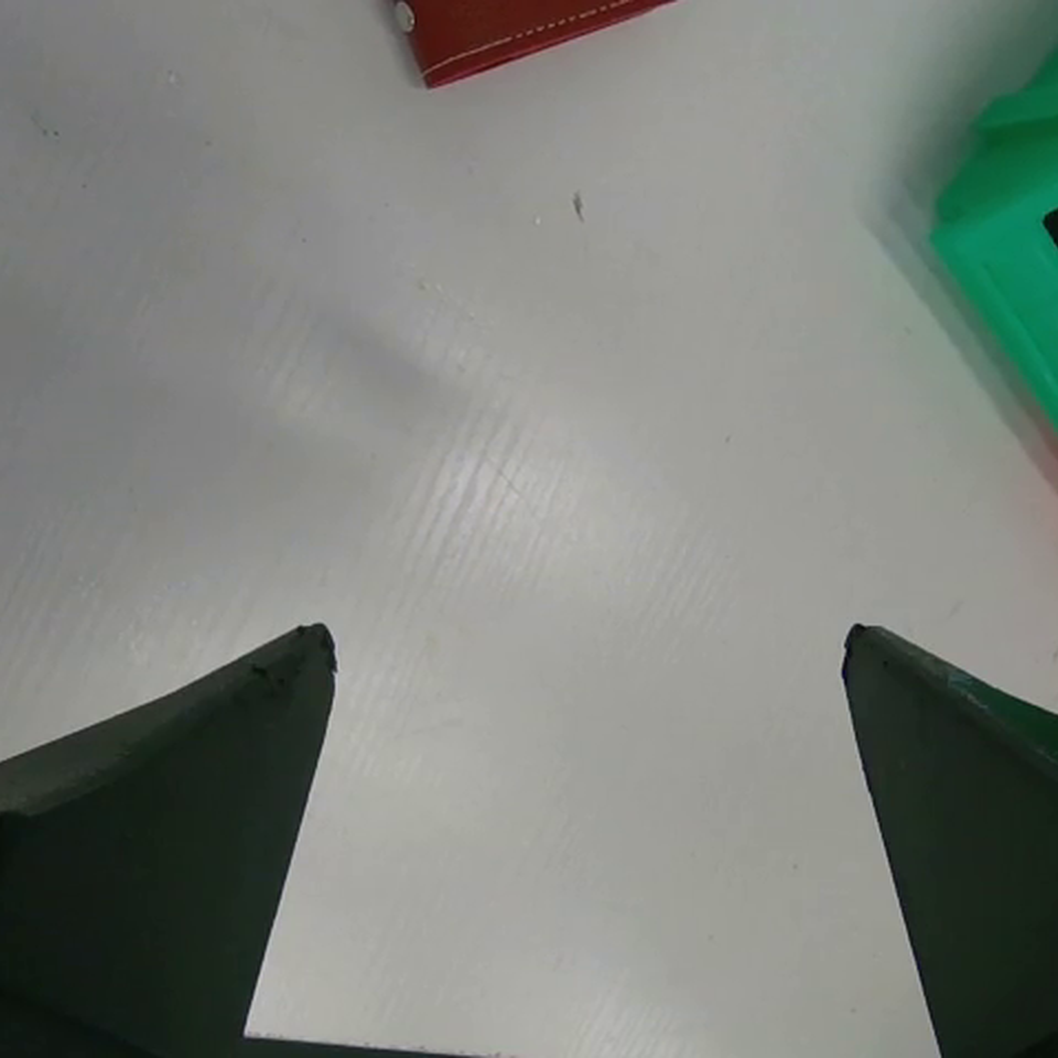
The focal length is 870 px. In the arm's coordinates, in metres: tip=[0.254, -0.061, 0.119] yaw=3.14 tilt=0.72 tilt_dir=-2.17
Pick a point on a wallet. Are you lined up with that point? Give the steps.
Wallet: pixel (461, 38)
Where the gripper would land if it went straight down: (417, 497)
Offset right in the image: about 0.013 m
Offset up in the image: about 0.114 m
Image right, in the arm's axes = (cos(yaw), sin(yaw)) = (cos(3.14), sin(3.14)) = (-1.000, 0.002)
Image up, in the arm's axes = (-sin(yaw), cos(yaw)) = (-0.002, -1.000)
Move = offset right * image right + offset up * image up = 0.013 * (-1.000, 0.002) + 0.114 * (-0.002, -1.000) = (-0.013, -0.114) m
Goal = tip + move = (0.254, -0.061) + (-0.013, -0.114) = (0.241, -0.175) m
Length of the move = sqrt((-0.013)^2 + (-0.114)^2) = 0.115 m
Lined up (within 0.02 m)? 0.115 >= 0.02, so no
